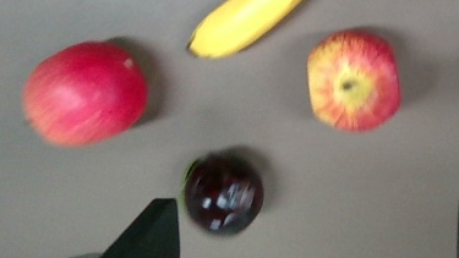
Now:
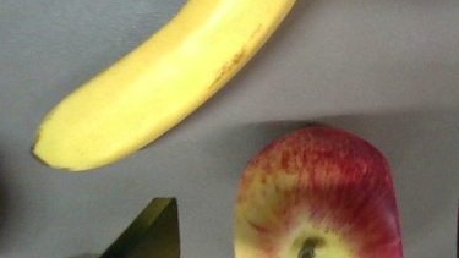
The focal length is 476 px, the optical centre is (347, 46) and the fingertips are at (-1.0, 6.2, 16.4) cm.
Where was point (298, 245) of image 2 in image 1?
[342, 81]
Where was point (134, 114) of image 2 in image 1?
[249, 20]
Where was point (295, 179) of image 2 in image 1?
[340, 45]
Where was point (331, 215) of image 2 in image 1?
[360, 63]
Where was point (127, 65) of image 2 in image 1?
out of view
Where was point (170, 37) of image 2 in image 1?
out of view
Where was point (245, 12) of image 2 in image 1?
out of view
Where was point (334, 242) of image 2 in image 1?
[362, 79]
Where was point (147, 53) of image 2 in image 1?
out of view
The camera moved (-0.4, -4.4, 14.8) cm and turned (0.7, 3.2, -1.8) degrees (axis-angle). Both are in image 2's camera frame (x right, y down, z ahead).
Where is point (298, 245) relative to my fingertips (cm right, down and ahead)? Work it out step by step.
Match in image 1: (342, 81)
Lens distortion: small
Without the rotation = (342, 81) rotated by (-0.7, -3.2, 1.8) degrees = (314, 86)
Shift in y = 86 - 245 = -159 px
Pixels from centre = 86 - 46 = 40 px
Depth = (focal length × move down - pixels from centre × move ahead) / shift = (476 × (-4.4) - 40 × 14.8) / (-159) = (-2094.4 - 592) / (-159) = -2686.4 / (-159) = 16.9 cm
Right of the camera = (x - centre x) × depth / focal length = (298 - 347) × 16.9 / 476 = -1.7 cm
Down from the camera = (y - centre y) × depth / focal length = (245 - 46) × 16.9 / 476 = 7.1 cm
Offset = (right, down, depth) - fingertips = (-1.7, 7.1, 16.9) - (-1.0, 6.2, 16.4) = (-0.7, 0.9, 0.5) cm
Between the fingers? yes
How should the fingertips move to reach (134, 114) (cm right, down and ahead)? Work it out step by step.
Match in image 1: (249, 20)
Lens distortion: small
Without the rotation = (249, 20) rotated by (-0.7, -3.2, 1.8) degrees = (222, 22)
Shift in y = 22 - 114 = -92 px
Pixels from centre = 22 - 46 = -24 px
Depth = (focal length × move down - pixels from centre × move ahead) / shift = (476 × (-4.4) - (-24) × 14.8) / (-92) = (-2094.4 - (-355.2)) / (-92) = -1739.2 / (-92) = 18.9 cm
Right of the camera = (x - centre x) × depth / focal length = (134 - 347) × 18.9 / 476 = -8.5 cm
Down from the camera = (y - centre y) × depth / focal length = (114 - 46) × 18.9 / 476 = 2.7 cm
Offset = (right, down, depth) - fingertips = (-8.5, 2.7, 18.9) - (-1.0, 6.2, 16.4) = (-7.5, -3.5, 2.5) cm
Between the fingers? no
